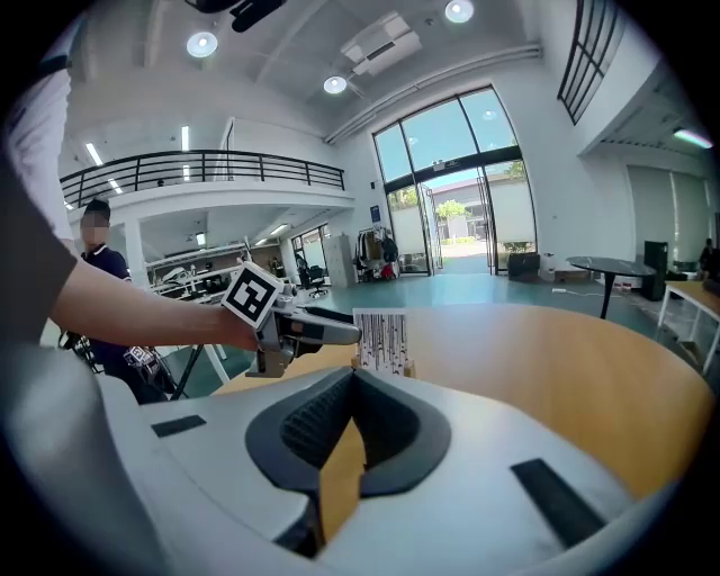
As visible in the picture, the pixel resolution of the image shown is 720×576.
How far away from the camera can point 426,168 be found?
10.729 feet

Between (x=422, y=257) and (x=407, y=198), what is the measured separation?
1.53 m

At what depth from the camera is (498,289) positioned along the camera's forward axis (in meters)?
2.30

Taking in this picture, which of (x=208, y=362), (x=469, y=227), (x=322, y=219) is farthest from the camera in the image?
(x=322, y=219)

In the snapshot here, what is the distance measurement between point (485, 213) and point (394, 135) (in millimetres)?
2958

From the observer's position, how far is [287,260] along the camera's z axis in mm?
6612

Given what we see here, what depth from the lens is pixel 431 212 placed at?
12.129 feet

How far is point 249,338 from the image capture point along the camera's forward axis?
0.22m

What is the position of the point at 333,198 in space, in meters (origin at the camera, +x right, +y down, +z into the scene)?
(-0.588, -2.309, 4.089)

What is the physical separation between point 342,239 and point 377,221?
117.9 cm

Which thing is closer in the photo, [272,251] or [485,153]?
[485,153]

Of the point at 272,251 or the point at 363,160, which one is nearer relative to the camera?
the point at 363,160

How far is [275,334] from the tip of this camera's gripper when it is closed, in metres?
0.15

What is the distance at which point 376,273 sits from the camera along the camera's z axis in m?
4.34

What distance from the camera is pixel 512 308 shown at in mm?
398

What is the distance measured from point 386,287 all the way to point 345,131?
4.37 metres

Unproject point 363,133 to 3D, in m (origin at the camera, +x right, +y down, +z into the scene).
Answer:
(0.215, -4.216, 3.680)

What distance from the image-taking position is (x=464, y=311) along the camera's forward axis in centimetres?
47.6

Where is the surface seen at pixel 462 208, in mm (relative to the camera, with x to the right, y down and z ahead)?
(2391, -1755, 3215)

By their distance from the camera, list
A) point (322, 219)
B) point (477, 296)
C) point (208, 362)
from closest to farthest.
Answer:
point (208, 362) < point (477, 296) < point (322, 219)

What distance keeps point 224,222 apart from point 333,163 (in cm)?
338.3

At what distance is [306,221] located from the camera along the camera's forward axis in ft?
19.29

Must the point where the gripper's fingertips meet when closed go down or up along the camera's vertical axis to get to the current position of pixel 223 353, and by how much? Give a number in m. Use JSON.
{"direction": "down", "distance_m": 0.716}

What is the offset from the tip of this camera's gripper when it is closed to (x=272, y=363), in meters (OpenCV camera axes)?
(-0.117, 0.062, 0.117)

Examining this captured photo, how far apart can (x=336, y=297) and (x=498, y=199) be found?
4120 mm

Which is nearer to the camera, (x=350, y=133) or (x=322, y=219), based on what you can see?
(x=350, y=133)

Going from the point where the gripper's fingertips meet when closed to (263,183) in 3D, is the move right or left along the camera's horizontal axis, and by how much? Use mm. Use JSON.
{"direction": "left", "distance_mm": 1778}
